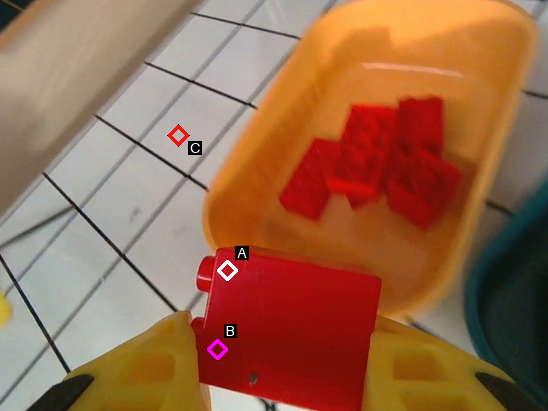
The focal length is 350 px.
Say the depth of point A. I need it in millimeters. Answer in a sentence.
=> I'd say 77 millimeters.
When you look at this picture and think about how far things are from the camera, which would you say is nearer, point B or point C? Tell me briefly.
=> Point B, I think.
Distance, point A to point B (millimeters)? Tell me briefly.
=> Looks like 17 millimeters.
